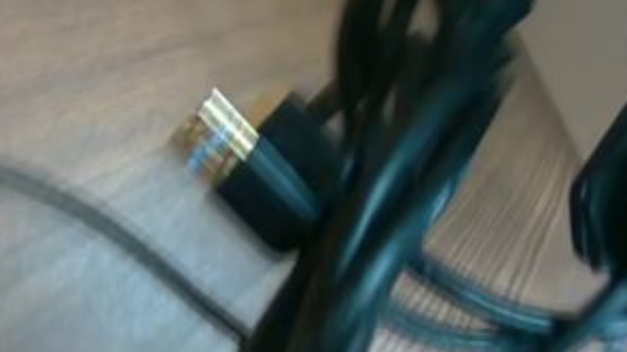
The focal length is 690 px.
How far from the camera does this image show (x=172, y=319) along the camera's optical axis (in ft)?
1.060

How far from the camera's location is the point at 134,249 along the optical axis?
0.322 m

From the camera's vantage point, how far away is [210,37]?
42.3 cm

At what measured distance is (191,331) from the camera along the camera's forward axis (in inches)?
12.95

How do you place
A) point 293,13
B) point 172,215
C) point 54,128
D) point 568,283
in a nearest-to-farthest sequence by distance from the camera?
1. point 54,128
2. point 172,215
3. point 293,13
4. point 568,283

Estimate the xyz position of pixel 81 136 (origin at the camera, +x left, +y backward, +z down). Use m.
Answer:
(0.109, -0.325, -0.018)

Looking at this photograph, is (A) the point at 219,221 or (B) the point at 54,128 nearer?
(B) the point at 54,128

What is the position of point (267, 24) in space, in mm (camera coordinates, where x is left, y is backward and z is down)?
(31, -474, -101)

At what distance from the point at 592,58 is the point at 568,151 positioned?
0.118 meters

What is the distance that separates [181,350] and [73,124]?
0.385ft

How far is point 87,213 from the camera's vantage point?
1.020ft

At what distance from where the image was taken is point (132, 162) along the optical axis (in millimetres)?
341

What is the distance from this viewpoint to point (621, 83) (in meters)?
0.858

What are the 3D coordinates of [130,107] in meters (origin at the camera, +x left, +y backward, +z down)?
(0.093, -0.355, -0.034)

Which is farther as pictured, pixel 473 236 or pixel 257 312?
pixel 473 236

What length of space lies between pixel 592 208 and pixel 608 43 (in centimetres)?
81.5

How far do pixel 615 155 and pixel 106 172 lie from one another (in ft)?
0.848

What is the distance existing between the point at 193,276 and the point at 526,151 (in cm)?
51.8

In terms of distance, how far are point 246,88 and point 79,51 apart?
11.5 cm

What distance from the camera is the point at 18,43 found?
31.8 centimetres

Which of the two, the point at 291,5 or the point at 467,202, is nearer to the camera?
the point at 291,5

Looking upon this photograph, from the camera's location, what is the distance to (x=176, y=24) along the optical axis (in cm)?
40.4

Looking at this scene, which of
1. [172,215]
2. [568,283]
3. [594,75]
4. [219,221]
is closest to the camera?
[172,215]
